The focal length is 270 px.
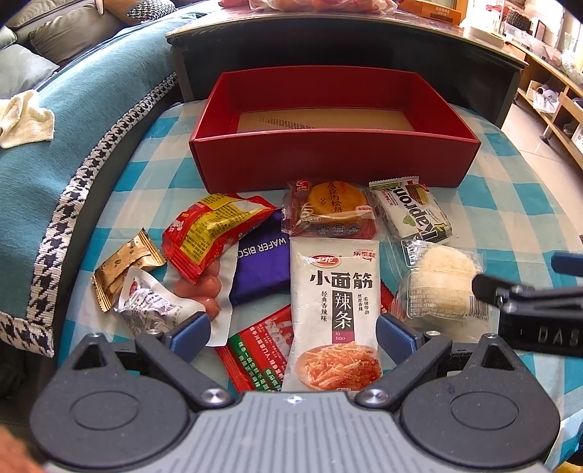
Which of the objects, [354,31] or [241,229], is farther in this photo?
[354,31]

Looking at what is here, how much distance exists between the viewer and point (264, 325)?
0.610 feet

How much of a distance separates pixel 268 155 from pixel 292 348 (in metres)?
0.160

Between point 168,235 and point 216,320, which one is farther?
point 168,235

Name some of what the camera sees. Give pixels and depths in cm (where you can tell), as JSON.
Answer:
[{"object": "round pastry", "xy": [331, 209], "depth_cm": 21.9}, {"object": "empty red box", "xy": [335, 164], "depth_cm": 23.8}, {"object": "teal sofa", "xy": [54, 146]}, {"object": "Kaprond wafer", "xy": [411, 213], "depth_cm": 22.6}, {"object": "cream cloth", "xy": [22, 118]}, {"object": "purple wafer pack", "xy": [260, 266], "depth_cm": 20.7}]

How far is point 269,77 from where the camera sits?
0.315 meters

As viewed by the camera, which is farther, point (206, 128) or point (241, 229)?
point (206, 128)

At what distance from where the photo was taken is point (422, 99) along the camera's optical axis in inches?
11.68

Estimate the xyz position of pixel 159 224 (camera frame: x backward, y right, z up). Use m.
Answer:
(-0.246, -0.133, 0.028)

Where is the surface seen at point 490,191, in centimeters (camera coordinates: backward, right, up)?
(-26.2, 24.0, 7.4)

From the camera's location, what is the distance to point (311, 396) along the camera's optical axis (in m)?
0.060

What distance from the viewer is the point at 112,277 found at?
20.4 centimetres

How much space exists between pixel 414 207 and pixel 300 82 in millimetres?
237

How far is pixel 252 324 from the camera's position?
0.194 meters

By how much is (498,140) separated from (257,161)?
0.375 metres

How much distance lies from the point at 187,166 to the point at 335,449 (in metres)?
0.315

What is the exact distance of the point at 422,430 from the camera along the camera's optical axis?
1.72 inches

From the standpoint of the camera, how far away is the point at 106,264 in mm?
212
